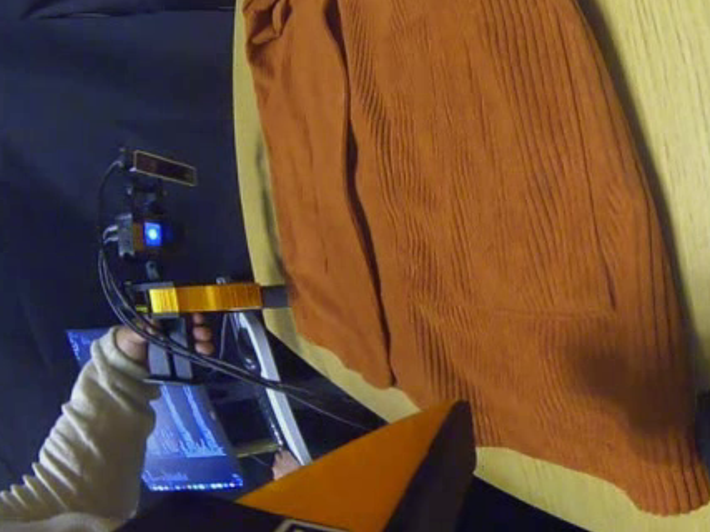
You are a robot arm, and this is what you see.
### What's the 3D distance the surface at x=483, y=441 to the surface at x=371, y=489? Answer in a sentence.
As the crow flies, the surface at x=483, y=441 to the surface at x=371, y=489 is 0.151m.

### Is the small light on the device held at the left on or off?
On, glowing blue

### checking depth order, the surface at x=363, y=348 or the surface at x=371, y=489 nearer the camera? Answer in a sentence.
Of the surface at x=363, y=348 and the surface at x=371, y=489, nearest the camera position is the surface at x=371, y=489.

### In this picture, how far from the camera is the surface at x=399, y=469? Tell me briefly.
The surface at x=399, y=469 appears at a camera distance of 0.121m.

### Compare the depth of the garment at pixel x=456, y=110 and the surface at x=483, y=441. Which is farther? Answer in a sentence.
In terms of distance to the camera, between the garment at pixel x=456, y=110 and the surface at x=483, y=441 the larger belongs to the surface at x=483, y=441.

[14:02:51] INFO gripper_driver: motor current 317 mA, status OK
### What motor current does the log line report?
317 mA

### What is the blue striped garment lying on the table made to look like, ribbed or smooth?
It's ribbed, but plain rust-orange, not blue striped

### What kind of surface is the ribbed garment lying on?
A light wooden tabletop

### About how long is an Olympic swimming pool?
An Olympic swimming pool is 50 metres long.

